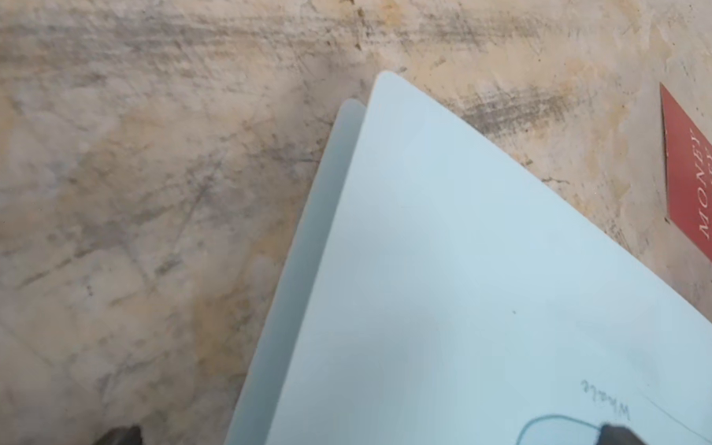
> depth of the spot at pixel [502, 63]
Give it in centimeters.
I'd estimate 21.3 cm.
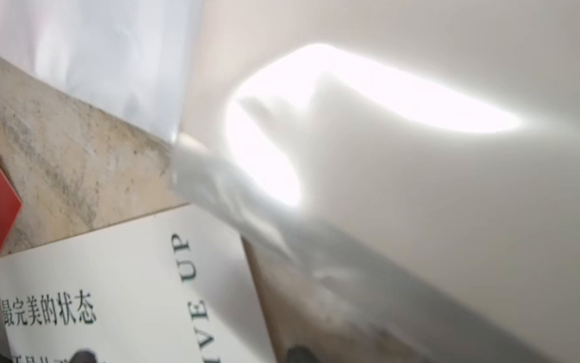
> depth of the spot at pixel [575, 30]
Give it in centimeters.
I'd estimate 6.1 cm.
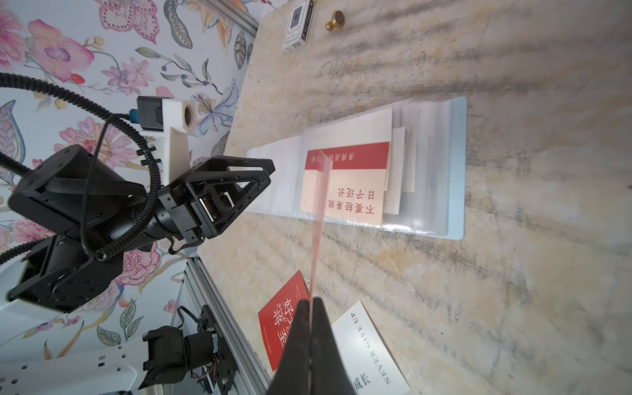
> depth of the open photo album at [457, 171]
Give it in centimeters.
I'd estimate 23.6 cm.
